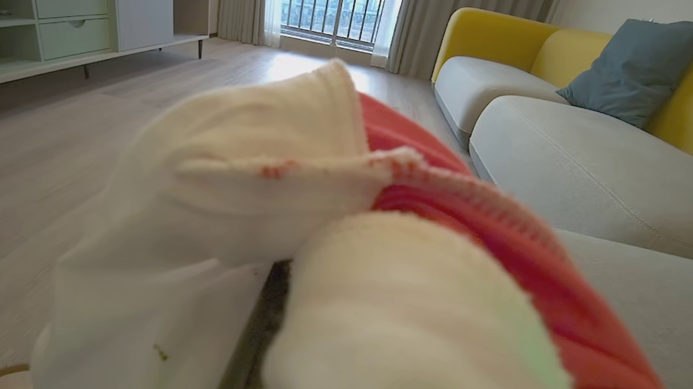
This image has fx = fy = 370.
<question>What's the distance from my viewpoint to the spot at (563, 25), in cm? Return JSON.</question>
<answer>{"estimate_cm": 289.0}</answer>
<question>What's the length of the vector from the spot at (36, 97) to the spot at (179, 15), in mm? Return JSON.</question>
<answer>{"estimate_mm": 1004}</answer>
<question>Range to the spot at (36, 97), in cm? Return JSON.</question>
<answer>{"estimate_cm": 133.4}</answer>
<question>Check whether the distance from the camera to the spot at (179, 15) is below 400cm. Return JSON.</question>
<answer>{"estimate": true}</answer>
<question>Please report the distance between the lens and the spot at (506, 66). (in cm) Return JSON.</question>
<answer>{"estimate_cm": 216.4}</answer>
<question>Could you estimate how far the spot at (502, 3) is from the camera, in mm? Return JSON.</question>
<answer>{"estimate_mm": 3136}</answer>
